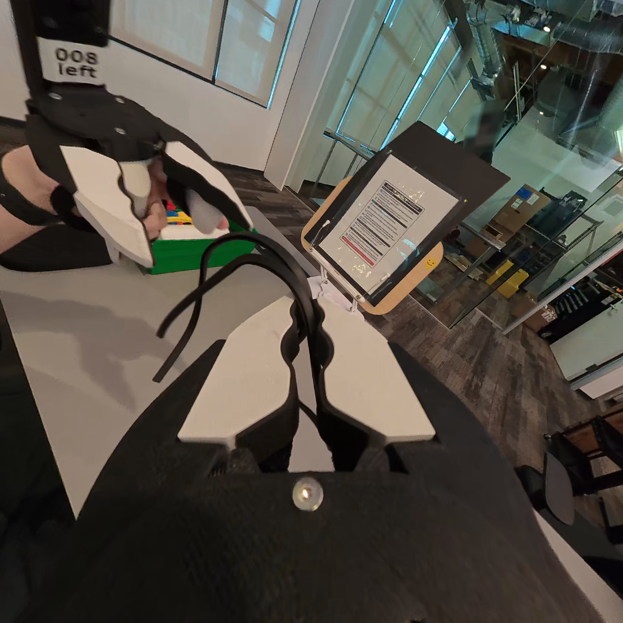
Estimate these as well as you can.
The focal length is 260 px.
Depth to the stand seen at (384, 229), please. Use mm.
648 millimeters
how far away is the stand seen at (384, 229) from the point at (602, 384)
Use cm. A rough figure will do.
417 centimeters
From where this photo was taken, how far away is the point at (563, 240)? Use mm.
4527 millimeters
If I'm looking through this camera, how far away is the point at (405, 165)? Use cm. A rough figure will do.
62 centimeters
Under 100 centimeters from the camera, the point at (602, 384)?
nope
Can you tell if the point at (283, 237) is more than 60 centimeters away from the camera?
yep
